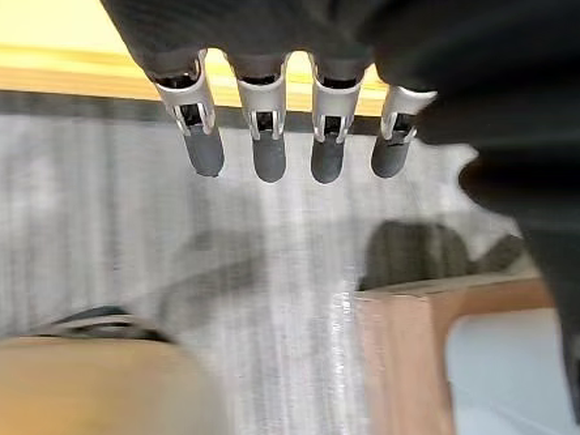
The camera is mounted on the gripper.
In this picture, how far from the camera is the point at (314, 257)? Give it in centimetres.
It's about 61.9cm away.
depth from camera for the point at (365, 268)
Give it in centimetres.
65.0cm.
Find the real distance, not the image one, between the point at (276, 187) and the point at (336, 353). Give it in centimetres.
Best guess: 27.7cm.
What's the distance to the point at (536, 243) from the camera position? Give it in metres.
The camera is 0.065m from the point at (536, 243).
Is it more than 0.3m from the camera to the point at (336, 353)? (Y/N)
Y.
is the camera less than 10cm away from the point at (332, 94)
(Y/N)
N.
